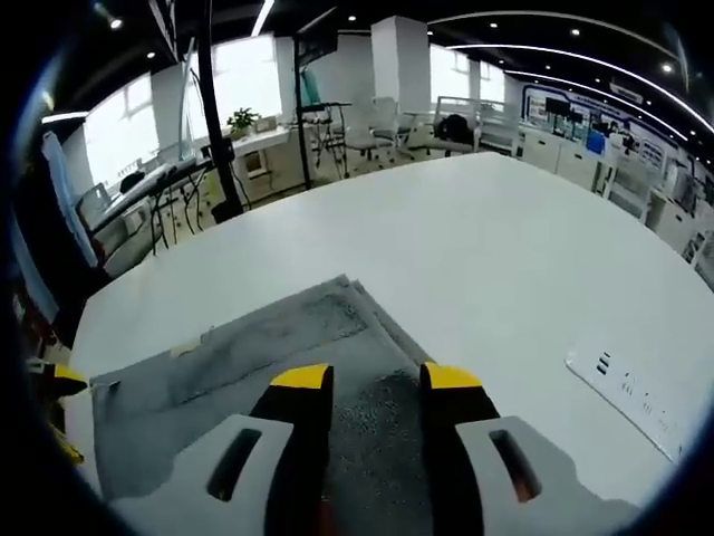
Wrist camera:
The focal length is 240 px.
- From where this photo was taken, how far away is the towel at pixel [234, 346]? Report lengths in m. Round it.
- 0.16 meters.
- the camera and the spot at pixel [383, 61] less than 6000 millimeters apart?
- Yes.
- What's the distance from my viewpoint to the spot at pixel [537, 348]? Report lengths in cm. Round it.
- 14 centimeters.
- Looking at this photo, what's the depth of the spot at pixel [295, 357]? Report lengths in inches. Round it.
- 6 inches.
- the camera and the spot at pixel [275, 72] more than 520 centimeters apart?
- No.
